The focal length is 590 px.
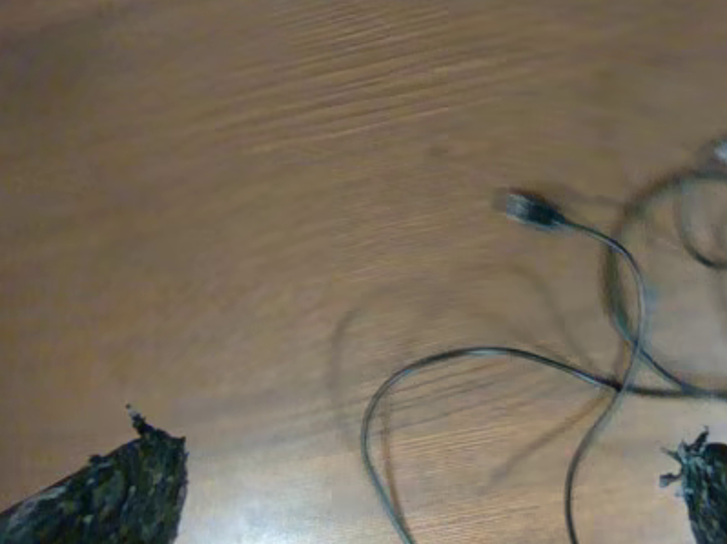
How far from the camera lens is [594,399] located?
0.322 m

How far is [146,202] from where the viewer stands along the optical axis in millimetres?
365

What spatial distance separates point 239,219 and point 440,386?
0.494 feet

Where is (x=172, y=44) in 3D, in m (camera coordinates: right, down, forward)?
(-0.107, -0.129, 0.351)

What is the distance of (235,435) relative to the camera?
37.1 centimetres

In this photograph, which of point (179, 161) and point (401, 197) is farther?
point (179, 161)

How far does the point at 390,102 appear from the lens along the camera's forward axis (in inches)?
12.89

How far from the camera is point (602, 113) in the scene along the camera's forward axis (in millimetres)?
303

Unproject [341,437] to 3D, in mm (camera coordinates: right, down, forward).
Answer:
(-12, 98, 357)

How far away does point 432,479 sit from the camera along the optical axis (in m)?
0.348

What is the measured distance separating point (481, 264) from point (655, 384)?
0.391 feet

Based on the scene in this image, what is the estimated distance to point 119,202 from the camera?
36.9 cm

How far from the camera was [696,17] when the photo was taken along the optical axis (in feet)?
0.940

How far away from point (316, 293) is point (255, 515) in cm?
14.4

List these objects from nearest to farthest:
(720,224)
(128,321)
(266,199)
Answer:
(720,224) → (266,199) → (128,321)

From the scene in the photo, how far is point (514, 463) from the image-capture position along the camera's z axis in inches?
13.25

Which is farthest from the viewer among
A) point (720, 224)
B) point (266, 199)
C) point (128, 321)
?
point (128, 321)

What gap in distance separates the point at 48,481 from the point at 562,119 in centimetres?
38.2

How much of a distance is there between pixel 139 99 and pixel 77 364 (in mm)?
165

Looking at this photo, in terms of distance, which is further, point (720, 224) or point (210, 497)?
point (210, 497)

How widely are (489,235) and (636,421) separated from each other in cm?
13.5

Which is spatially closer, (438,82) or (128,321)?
(438,82)

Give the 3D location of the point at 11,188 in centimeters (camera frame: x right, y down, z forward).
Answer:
(-20.7, -5.0, 38.2)
